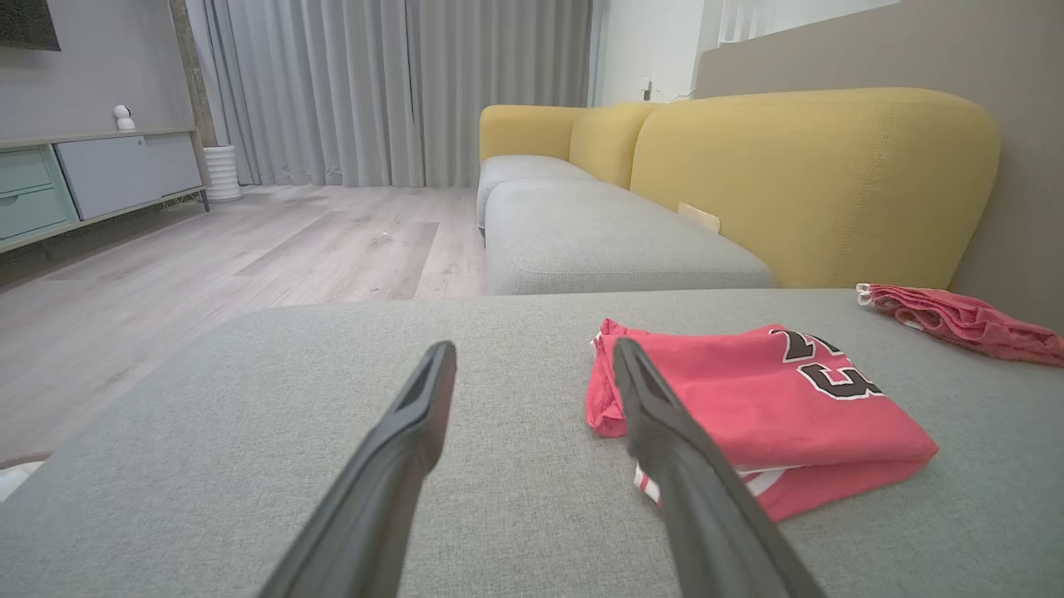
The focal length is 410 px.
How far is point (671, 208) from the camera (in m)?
1.34
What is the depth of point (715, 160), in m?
1.10
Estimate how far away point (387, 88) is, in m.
3.35
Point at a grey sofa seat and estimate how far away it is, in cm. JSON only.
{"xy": [578, 237], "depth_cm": 83.8}
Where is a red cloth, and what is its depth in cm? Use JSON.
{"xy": [958, 318], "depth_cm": 41.3}
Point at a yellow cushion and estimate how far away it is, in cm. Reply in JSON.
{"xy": [840, 175], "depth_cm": 70.5}
